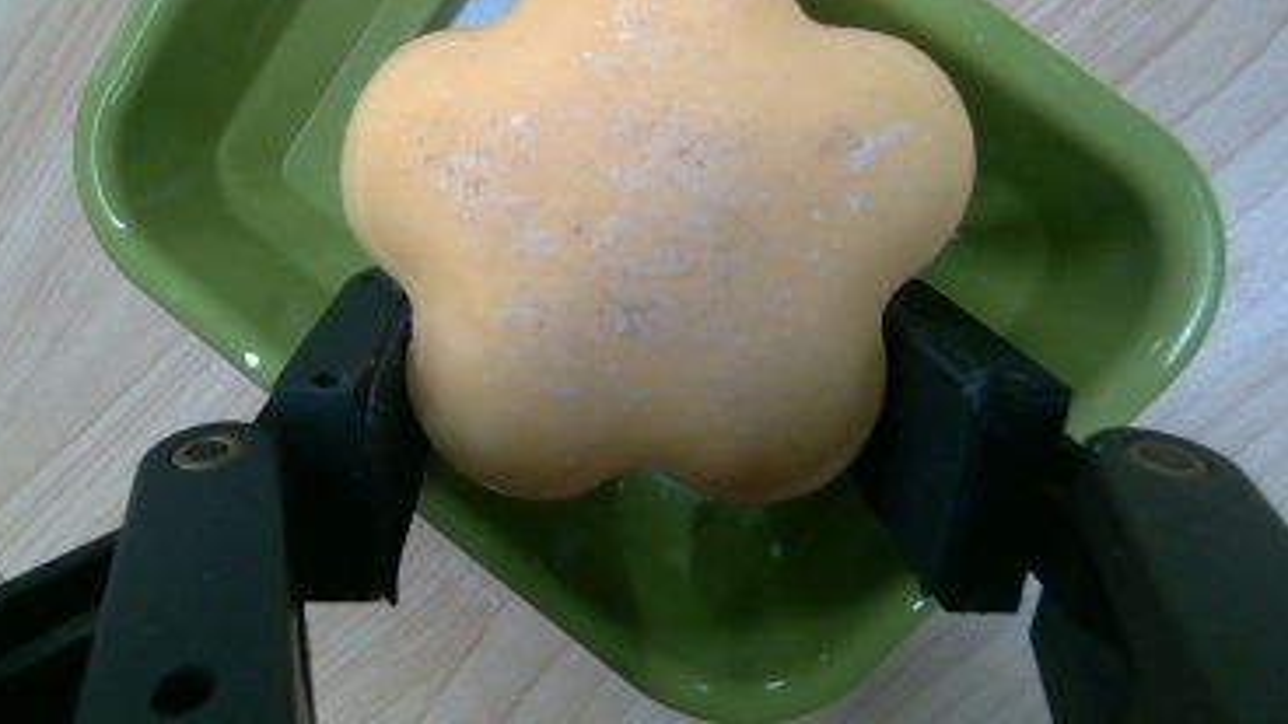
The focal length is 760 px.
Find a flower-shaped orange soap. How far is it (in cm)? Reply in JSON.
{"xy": [659, 169], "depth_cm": 6.7}
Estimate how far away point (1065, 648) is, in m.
0.069
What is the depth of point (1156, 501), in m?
0.062
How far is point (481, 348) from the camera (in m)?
0.073
